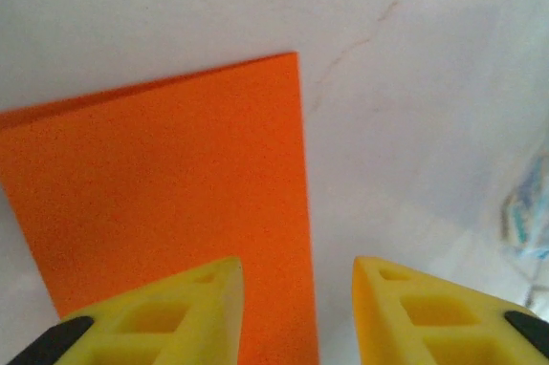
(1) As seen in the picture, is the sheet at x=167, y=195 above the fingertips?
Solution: Yes.
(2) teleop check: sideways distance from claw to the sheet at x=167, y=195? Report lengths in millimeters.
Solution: Best guess: 43 millimeters left.
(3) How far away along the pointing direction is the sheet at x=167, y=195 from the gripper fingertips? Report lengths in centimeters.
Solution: 3.4 centimeters more.
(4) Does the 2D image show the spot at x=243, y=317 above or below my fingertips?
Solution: The spot at x=243, y=317 appears below the fingertips in the 2D image.
